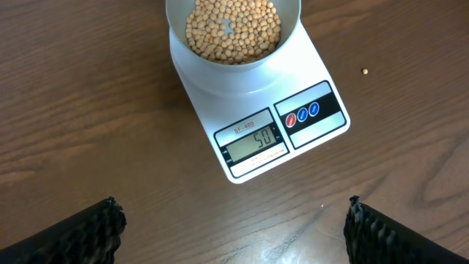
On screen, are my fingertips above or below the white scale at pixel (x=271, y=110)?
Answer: Below
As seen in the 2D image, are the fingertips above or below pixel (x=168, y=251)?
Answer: Above
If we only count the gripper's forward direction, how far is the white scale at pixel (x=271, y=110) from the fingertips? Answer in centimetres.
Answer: Roughly 17.3 centimetres
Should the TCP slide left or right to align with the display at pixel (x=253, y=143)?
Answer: Right
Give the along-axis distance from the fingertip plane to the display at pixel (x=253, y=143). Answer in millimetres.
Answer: Roughly 156 millimetres
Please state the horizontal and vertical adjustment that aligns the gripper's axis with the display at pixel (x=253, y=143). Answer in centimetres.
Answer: Right by 1.8 centimetres; down by 5.2 centimetres
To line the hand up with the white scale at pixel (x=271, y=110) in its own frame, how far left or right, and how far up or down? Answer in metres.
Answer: Right by 0.038 metres; down by 0.021 metres
